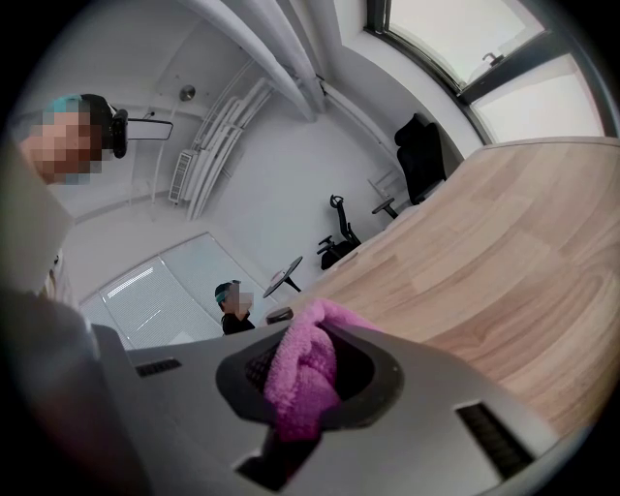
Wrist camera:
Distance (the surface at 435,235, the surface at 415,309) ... 17cm
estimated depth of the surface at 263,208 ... 231cm
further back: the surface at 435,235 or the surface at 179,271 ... The surface at 179,271
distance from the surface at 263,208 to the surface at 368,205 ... 165cm
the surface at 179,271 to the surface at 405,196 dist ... 330cm
